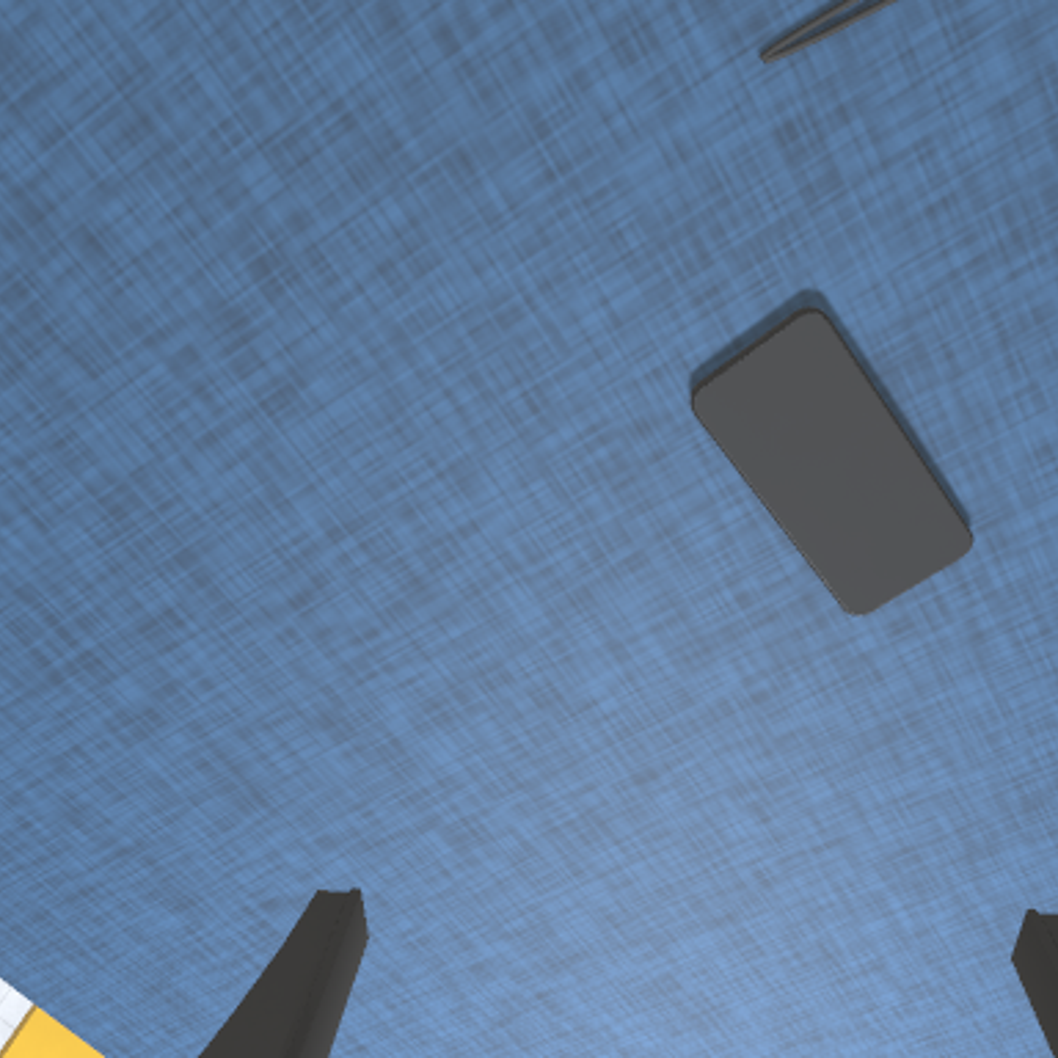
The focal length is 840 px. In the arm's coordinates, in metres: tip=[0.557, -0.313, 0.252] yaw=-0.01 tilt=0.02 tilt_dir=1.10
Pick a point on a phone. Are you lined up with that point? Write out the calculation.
Phone: pixel (830, 464)
Spot straight below the gripper: (651, 385)
Offset right in the image: about 0.087 m
Offset up in the image: about -0.034 m
Image right, in the arm's axes = (cos(yaw), sin(yaw)) = (cos(-0.01), sin(-0.01)) = (1.000, -0.010)
Image up, in the arm's axes = (-sin(yaw), cos(yaw)) = (0.010, 1.000)
Move = offset right * image right + offset up * image up = 0.087 * (1.000, -0.010) + (-0.034) * (0.010, 1.000) = (0.087, -0.035) m
Goal = tip + move = (0.557, -0.313) + (0.087, -0.035) = (0.644, -0.348) m
Length of the move = sqrt(0.087^2 + (-0.035)^2) = 0.094 m
Lined up (within 0.02 m)? 0.094 >= 0.02, so no
